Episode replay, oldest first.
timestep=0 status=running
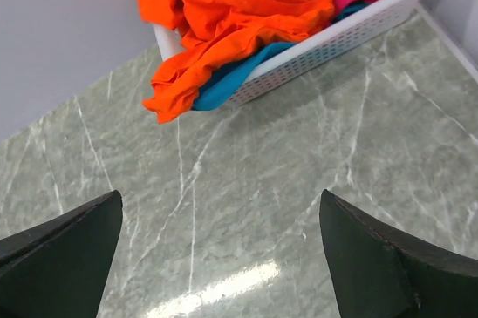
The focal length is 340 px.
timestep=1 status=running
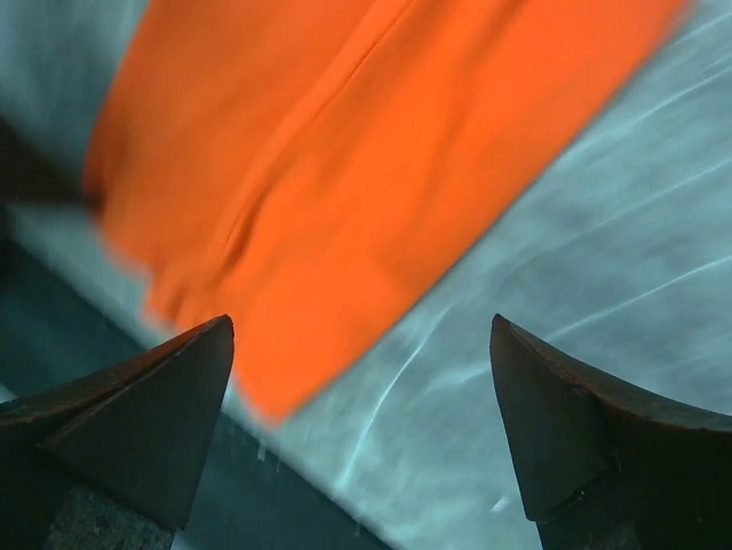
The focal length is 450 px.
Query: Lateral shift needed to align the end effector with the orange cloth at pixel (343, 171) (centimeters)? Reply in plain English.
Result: To line the gripper up with the orange cloth at pixel (343, 171), it needs to move 1.1 centimeters left.
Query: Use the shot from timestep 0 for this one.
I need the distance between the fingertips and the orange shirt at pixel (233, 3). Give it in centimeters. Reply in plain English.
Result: From the fingertips, the distance to the orange shirt at pixel (233, 3) comes to 35.8 centimeters.
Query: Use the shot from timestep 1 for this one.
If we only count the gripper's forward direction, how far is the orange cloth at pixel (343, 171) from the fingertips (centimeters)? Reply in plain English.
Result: The approach-axis offset between the TCP and the orange cloth at pixel (343, 171) is 10.3 centimeters.
